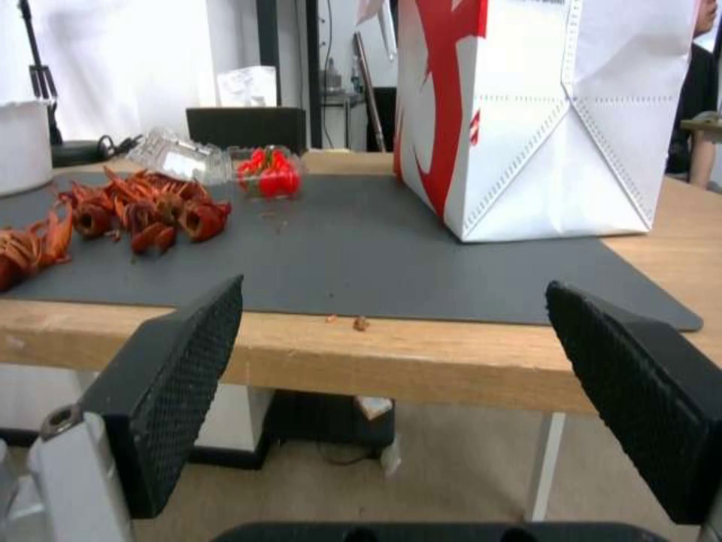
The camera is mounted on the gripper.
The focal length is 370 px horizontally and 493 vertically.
Question: Which of the spot at pixel [602, 182] and the spot at pixel [219, 56] is at the front, depth-wise?
Answer: The spot at pixel [602, 182]

Question: Are the camera and the spot at pixel [520, 510] less than 40 cm apart?
Answer: Nope

Question: Work out how far the spot at pixel [358, 128] is from the camera's viewpoint. Answer in centimetres. No need to be exact.
Answer: 240 cm

Question: What is the distance between the camera and the spot at pixel [602, 512] in centimetres? No need to be exact.
Answer: 103 cm

Question: Roughly how far is the spot at pixel [180, 124] from the spot at pixel [602, 182] in the actual scene in centimetres? No need to be exact.
Answer: 83 cm

Question: What's the z-distance of the spot at pixel [180, 124] from the camera in centimetres? No need to be exact.
Answer: 83 cm

Question: How far is the spot at pixel [219, 56] from the spot at pixel [400, 313] in centimetres? No need to be exact.
Answer: 82 cm

Question: So how far away from us is the spot at pixel [400, 313] in this picture in centimetres? No need to be exact.
Answer: 24 cm

